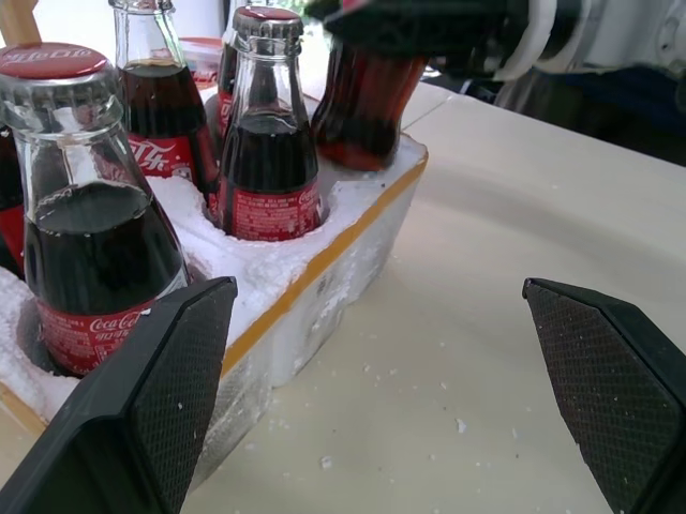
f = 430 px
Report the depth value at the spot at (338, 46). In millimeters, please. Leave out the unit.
219

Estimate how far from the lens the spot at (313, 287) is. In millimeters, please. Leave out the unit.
203

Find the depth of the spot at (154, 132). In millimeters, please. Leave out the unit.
220

